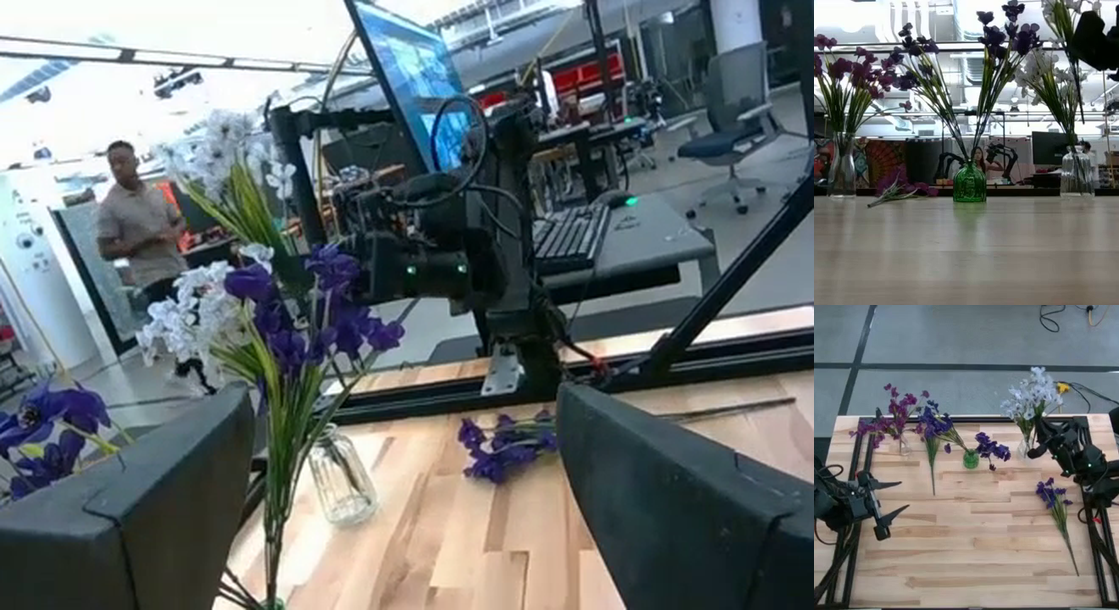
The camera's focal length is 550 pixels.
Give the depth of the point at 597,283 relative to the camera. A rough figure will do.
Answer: Approximately 104 centimetres.
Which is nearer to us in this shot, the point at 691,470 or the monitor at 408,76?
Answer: The point at 691,470 is in front.
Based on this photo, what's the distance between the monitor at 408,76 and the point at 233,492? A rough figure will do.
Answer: Just about 114 centimetres.
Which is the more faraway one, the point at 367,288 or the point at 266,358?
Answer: The point at 367,288 is the more distant one.
